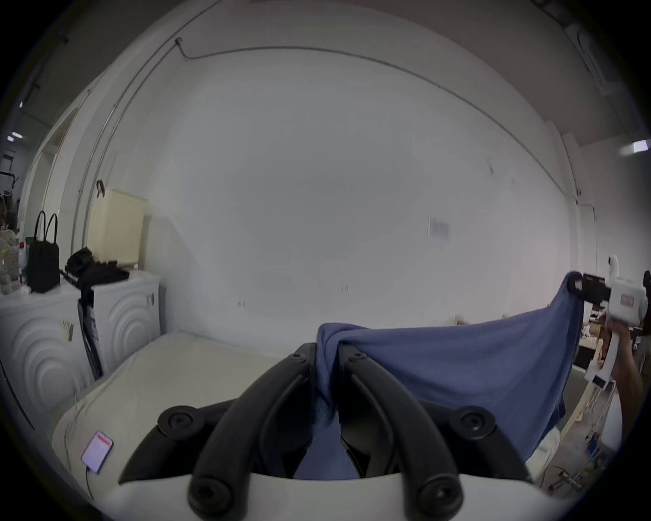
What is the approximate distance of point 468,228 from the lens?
1316mm

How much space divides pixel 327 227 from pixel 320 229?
0.04 metres

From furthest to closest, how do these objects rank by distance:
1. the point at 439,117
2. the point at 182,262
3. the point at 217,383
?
the point at 439,117
the point at 182,262
the point at 217,383

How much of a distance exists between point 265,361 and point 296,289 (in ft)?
1.56

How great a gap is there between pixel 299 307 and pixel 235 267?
19.23 inches

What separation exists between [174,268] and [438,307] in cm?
198.7

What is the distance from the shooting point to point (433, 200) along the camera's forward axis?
50.01 inches

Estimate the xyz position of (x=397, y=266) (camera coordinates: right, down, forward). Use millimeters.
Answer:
(489, 37, 1252)

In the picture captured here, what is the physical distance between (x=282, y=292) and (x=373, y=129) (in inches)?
53.23

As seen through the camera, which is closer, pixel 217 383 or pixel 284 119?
pixel 217 383

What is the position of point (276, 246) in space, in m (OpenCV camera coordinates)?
(-0.304, -0.090, 1.168)

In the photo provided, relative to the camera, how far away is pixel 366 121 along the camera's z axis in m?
1.20

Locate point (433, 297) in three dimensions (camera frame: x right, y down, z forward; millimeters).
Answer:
(809, 276, 1290)

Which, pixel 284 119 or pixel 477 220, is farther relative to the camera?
pixel 477 220

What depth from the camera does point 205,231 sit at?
111.9 cm

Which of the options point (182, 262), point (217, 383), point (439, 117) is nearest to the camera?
point (217, 383)

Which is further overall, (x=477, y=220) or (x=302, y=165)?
(x=477, y=220)

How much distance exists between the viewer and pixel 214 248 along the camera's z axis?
1128 millimetres

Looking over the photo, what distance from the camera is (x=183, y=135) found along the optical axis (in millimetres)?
1063

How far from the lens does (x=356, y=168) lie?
120.7 centimetres

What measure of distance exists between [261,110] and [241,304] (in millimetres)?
1439

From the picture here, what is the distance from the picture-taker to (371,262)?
1.23 m

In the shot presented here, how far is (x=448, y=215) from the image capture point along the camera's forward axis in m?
1.29
